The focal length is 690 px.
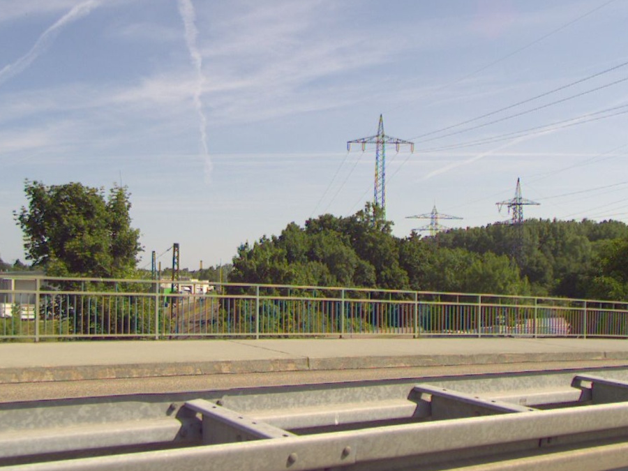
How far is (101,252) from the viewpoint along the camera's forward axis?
54.6 feet

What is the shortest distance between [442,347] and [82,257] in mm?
9039

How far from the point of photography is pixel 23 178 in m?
17.9

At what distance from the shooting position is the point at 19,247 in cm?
1693

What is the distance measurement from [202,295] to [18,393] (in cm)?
672

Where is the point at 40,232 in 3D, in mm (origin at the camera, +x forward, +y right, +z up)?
(18111, -7516, 98)

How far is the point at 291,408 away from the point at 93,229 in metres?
11.3

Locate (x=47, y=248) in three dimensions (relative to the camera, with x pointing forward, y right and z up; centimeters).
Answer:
(1699, -687, -30)

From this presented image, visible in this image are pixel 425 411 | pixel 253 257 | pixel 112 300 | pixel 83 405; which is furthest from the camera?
pixel 253 257

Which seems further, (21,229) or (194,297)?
(21,229)

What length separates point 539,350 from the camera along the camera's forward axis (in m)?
16.8

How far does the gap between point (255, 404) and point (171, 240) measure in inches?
1585

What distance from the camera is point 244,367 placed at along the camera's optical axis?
38.8 ft

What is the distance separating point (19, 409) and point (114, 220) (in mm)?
12954

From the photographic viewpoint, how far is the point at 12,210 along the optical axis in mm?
18024

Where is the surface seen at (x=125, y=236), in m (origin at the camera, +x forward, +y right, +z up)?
(17.47, -4.94, -0.01)

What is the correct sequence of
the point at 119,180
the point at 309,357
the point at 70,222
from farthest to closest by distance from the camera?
the point at 119,180, the point at 70,222, the point at 309,357

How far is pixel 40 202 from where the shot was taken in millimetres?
18041

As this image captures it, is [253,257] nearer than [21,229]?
No

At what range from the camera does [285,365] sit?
40.2 ft

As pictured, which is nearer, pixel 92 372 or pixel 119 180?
pixel 92 372

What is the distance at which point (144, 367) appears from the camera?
1057 centimetres

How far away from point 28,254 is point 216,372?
858 cm
